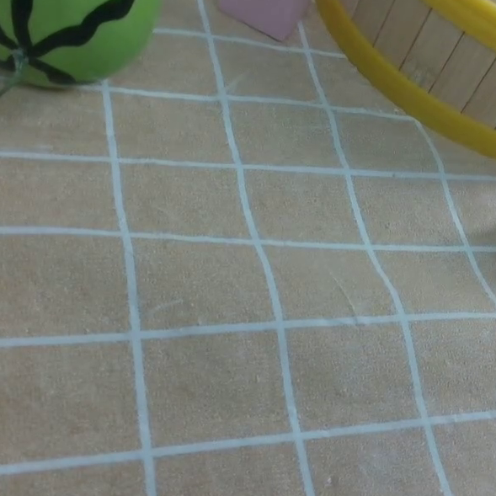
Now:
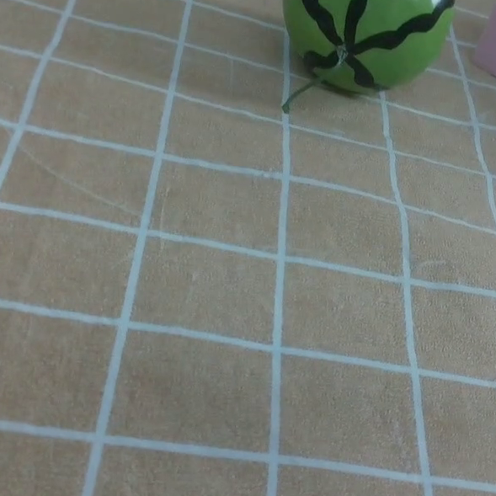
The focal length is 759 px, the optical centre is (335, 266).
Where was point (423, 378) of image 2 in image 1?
[158, 460]
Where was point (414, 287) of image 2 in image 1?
[146, 341]
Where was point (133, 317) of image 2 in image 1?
out of view
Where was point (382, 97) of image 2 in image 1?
[104, 82]
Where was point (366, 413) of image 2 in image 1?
out of view
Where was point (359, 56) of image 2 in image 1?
[43, 58]
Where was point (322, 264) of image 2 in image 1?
[25, 340]
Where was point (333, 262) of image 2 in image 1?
[40, 334]
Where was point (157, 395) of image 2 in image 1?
out of view
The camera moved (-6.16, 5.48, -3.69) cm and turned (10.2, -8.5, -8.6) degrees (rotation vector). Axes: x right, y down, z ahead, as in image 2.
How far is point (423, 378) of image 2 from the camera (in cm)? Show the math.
In image 1: (158, 460)
Lens distortion: small
Corrected for the turn = (158, 460) rotated by (-10.2, 8.5, 8.6) degrees = (228, 583)
Shift in y = 583 − 378 = 205 px
Pixels from centre = 583 − 266 = 317 px
Depth = (focal length × move down − pixels from centre × move ahead) ÷ shift = (759 × 5.48 − 317 × (-3.69)) ÷ 205 = (4159.32 − (-1169.73)) ÷ 205 = 5329.05 ÷ 205 = 26.0 cm
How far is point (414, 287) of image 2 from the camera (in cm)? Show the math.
In image 1: (146, 341)
Lens distortion: small
Corrected for the turn = (146, 341) rotated by (-10.2, 8.5, 8.6) degrees = (239, 456)
Shift in x = 239 − 414 = -175 px
Pixels from centre = 239 − 335 = -96 px
Depth = (focal length × move right − pixels from centre × move ahead) ÷ shift = (759 × (-6.16) − (-96) × (-3.69)) ÷ (-175) = (-4675.44 − 354.24) ÷ (-175) = -5029.68 ÷ (-175) = 28.7 cm
